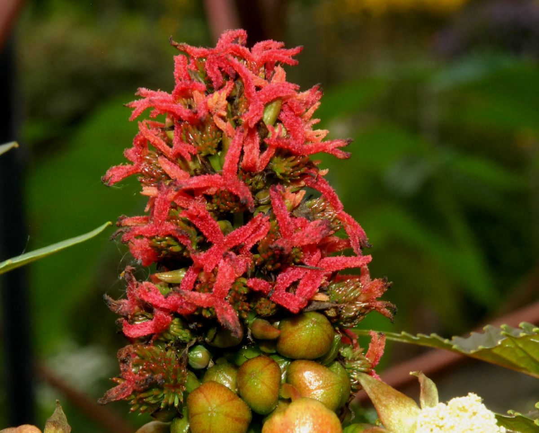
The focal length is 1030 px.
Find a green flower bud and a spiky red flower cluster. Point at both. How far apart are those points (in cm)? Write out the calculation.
Green flower bud: pixel (259, 384), depth ≈ 15.5 cm
Spiky red flower cluster: pixel (237, 197), depth ≈ 16.3 cm
Offset across the image ≈ 2.8 cm
Depth offset = 16.3 − 15.5 = 0.8 cm
Total distance = √(offset across the image² + depth offset²) = √(2.8² + 0.8²) = 2.9 cm
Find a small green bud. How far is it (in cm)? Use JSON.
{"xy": [342, 381], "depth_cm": 16.0}
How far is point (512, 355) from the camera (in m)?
0.17
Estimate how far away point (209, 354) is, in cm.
16.5
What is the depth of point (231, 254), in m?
0.16
